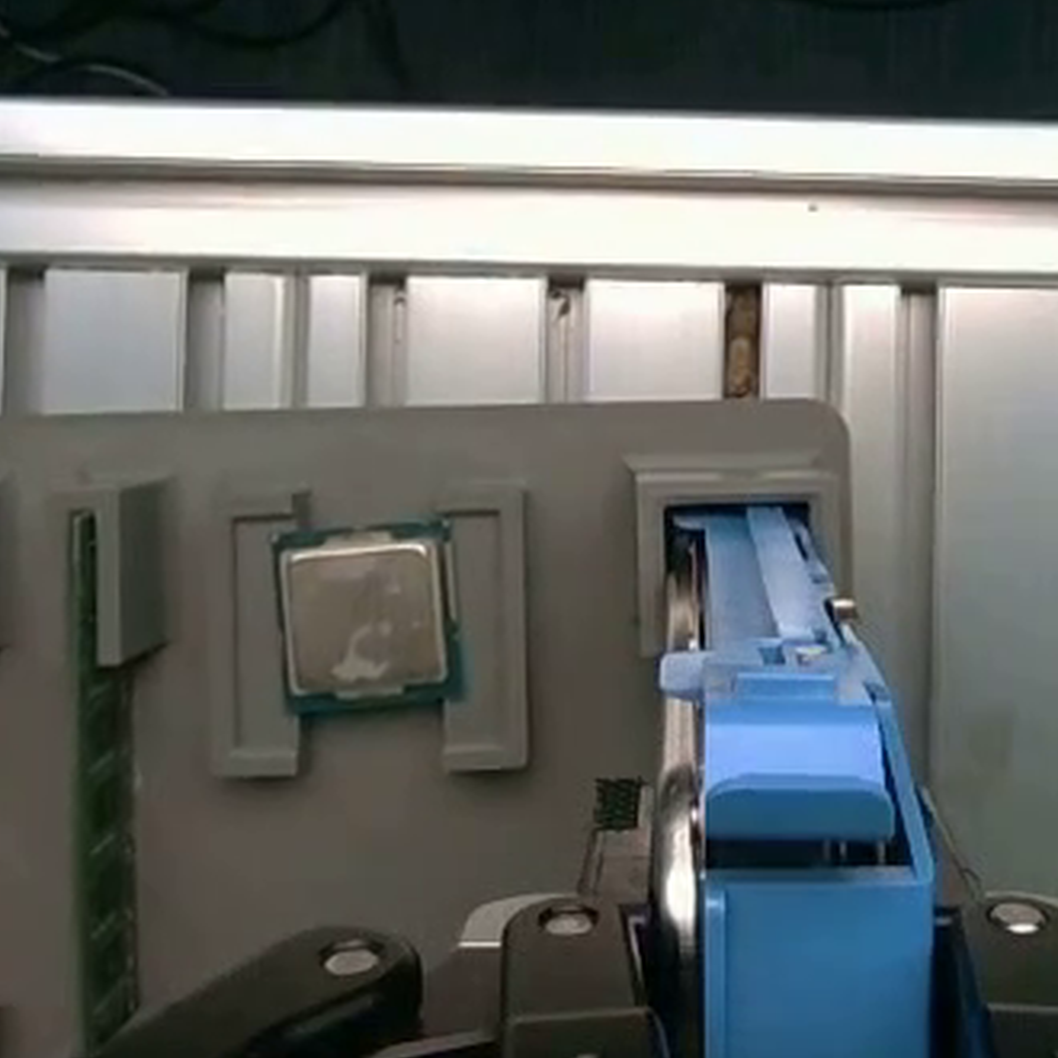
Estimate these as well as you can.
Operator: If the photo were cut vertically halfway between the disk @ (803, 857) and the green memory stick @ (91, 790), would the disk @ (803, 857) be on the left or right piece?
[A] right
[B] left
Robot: A
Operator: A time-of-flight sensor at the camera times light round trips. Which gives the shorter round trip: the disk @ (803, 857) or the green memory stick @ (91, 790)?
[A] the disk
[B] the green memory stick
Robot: A
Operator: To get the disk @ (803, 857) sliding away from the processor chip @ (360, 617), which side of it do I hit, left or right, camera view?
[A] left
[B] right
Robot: A
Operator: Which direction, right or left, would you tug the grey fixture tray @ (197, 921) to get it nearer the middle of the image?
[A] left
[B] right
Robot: B
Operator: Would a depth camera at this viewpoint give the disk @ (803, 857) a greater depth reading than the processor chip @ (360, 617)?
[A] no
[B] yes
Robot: A
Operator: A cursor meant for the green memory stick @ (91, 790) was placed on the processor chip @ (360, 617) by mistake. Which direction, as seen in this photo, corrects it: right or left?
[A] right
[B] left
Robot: B
